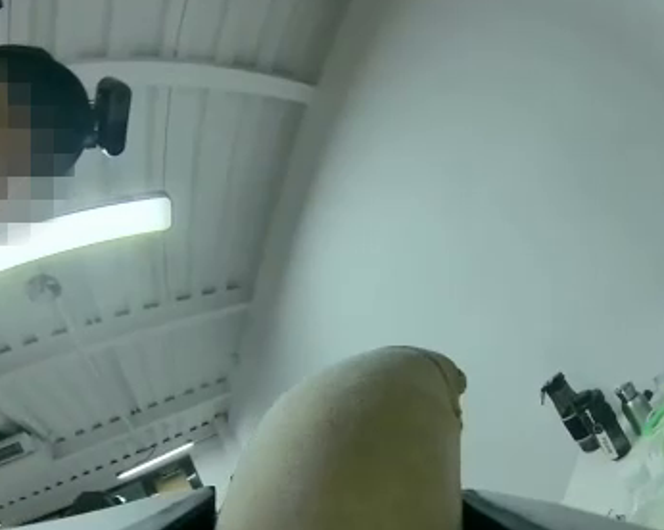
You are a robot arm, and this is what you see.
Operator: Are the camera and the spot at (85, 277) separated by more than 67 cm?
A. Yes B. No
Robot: A
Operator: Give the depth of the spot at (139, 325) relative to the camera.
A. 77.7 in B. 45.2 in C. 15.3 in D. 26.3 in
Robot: A
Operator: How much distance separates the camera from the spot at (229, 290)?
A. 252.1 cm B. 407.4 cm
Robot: A
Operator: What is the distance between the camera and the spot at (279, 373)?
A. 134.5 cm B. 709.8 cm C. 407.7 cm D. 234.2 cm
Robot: D
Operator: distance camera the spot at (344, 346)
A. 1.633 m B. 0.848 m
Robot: A
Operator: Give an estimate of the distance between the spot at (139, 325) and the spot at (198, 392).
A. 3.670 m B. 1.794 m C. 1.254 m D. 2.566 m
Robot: B
